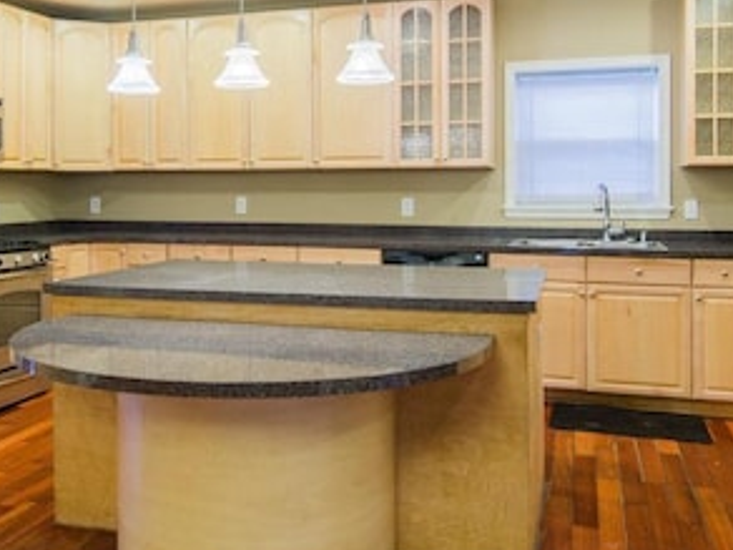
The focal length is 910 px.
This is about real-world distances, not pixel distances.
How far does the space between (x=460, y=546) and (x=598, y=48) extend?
3547 millimetres

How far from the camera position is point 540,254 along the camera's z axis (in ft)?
16.9

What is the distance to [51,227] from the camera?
6.34m

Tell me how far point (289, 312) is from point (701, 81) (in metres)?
3.30

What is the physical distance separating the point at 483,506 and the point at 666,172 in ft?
10.6

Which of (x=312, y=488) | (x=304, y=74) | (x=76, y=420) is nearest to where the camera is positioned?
(x=312, y=488)

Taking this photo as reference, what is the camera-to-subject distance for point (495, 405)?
2938mm

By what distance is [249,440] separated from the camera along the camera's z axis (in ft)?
8.21

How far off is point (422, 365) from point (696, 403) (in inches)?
130

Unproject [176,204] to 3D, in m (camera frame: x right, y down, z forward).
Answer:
(-1.36, -0.51, 6.38)

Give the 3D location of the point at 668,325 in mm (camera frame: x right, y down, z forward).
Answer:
(1586, 250, 5079)

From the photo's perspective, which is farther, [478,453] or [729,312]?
[729,312]

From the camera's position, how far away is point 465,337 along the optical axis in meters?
2.79

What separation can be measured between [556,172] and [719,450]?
1.89 m

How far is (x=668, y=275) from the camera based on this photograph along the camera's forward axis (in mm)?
5037

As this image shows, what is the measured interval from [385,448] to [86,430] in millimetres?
1156

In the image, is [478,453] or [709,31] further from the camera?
[709,31]

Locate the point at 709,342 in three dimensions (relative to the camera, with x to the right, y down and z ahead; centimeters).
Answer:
(178, 34, 505)

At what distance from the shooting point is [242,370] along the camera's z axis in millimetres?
2243

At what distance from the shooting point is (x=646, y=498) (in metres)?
3.88

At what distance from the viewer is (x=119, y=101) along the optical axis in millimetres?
6025

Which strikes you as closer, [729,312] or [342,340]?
[342,340]

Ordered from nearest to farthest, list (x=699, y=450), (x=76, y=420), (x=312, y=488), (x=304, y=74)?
(x=312, y=488) < (x=76, y=420) < (x=699, y=450) < (x=304, y=74)
